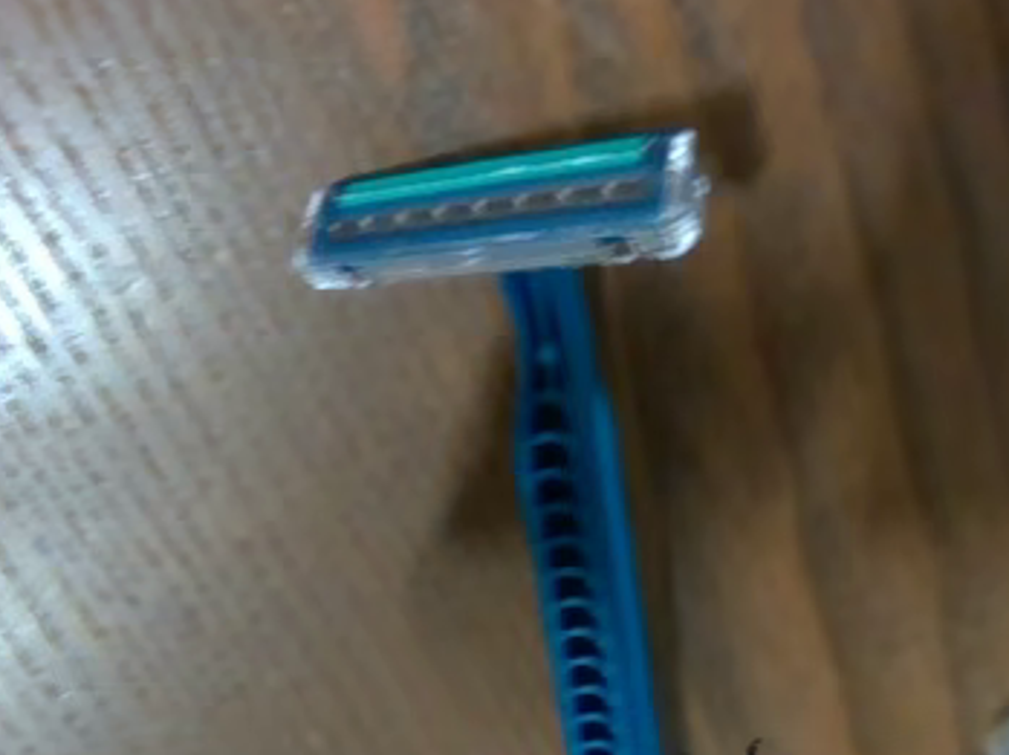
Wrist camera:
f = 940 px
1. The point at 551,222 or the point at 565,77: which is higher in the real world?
The point at 551,222
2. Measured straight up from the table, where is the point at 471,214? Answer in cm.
1.7 cm
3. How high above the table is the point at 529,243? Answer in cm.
2.2 cm
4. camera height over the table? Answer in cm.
11.9 cm
